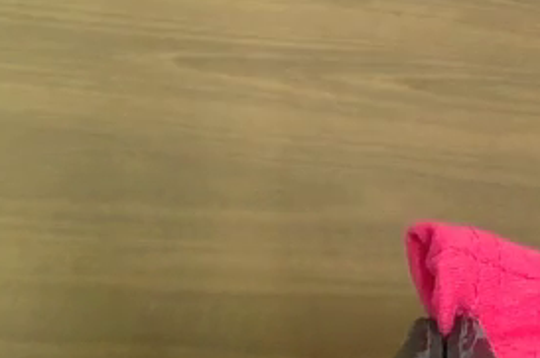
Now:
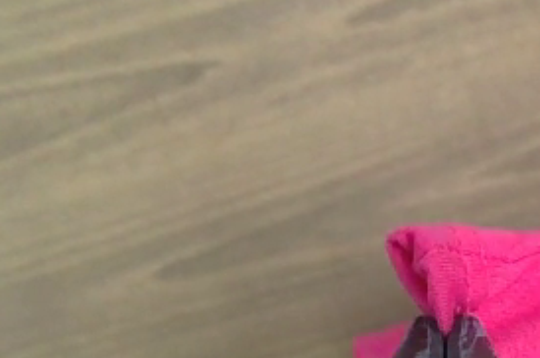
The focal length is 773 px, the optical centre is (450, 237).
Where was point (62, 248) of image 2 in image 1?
[120, 21]
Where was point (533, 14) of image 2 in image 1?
[455, 4]
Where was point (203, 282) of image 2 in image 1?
[202, 73]
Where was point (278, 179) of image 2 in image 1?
[267, 35]
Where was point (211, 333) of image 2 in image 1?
[197, 103]
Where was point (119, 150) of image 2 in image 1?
out of view
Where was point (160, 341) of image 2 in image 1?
[164, 95]
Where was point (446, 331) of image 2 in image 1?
on the gripper
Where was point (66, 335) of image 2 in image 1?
[107, 70]
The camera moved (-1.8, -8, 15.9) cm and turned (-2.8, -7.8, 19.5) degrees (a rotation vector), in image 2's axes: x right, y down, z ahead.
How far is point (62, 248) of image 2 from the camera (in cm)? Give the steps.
In image 1: (120, 21)
Lens distortion: small
Corrected for the turn = (120, 21) rotated by (2.8, 7.8, -19.5) degrees = (178, 94)
Shift in y = 94 - 248 = -154 px
Pixels from centre = 94 - 237 = -143 px
Depth = (focal length * move down - pixels from centre * move ahead) / shift = (773 * (-8) - (-143) * 15.9) / (-154) = (-6184 - (-2273.7)) / (-154) = -3910.3 / (-154) = 25.4 cm
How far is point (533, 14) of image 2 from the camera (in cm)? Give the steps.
In image 1: (455, 4)
Lens distortion: small
Corrected for the turn = (455, 4) rotated by (2.8, 7.8, -19.5) degrees = (473, -44)
Shift in x = 473 - 533 = -60 px
Pixels from centre = 473 - 450 = 23 px
Depth = (focal length * move right - pixels from centre * move ahead) / shift = (773 * (-1.8) - 23 * 15.9) / (-60) = (-1391.4 - 365.7) / (-60) = -1757.1 / (-60) = 29.3 cm
